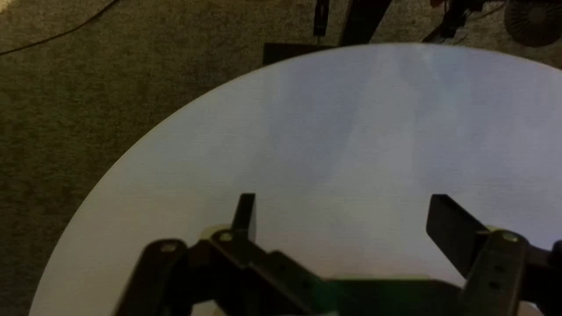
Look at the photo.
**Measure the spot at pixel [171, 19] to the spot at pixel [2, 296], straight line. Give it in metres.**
My estimate is 1.456 m.

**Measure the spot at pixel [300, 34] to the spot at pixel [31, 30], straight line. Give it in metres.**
My estimate is 1.170 m.

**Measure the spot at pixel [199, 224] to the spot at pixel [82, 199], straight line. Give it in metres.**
My estimate is 1.109 m.

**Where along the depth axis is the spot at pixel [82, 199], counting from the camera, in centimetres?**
140.8 cm from the camera.

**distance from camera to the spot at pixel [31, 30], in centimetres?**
It's roughly 140.2 cm from the lens.

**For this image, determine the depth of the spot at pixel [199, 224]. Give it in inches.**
Around 22.6 in.

